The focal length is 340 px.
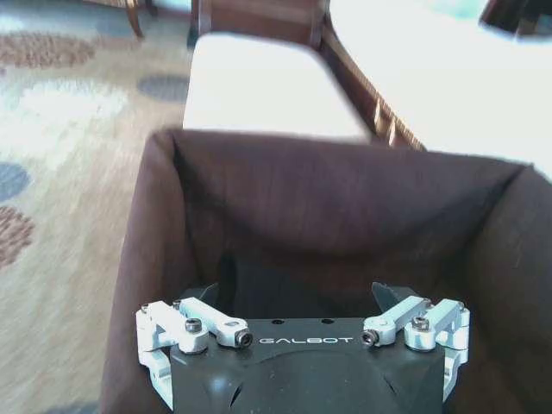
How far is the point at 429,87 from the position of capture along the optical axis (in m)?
0.724

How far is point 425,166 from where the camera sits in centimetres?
36.1

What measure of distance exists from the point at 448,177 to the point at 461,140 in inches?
11.30

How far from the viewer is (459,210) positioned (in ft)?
1.314

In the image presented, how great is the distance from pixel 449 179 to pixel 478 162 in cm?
3.4

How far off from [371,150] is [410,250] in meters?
0.160

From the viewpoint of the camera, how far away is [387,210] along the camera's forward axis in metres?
0.383

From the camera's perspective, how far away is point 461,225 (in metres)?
0.418

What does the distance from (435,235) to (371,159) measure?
14.8 cm

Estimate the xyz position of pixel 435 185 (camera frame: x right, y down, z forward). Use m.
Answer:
(0.175, -0.028, 0.374)

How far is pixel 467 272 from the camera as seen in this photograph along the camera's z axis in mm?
446

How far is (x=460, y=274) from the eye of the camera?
1.531 ft

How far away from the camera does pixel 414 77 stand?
76.0cm

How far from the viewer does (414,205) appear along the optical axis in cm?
38.4

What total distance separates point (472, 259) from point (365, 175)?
194 mm

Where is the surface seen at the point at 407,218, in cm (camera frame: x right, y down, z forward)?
(15.1, 0.9, 39.4)

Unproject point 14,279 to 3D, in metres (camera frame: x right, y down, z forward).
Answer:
(-0.535, 0.140, 0.686)
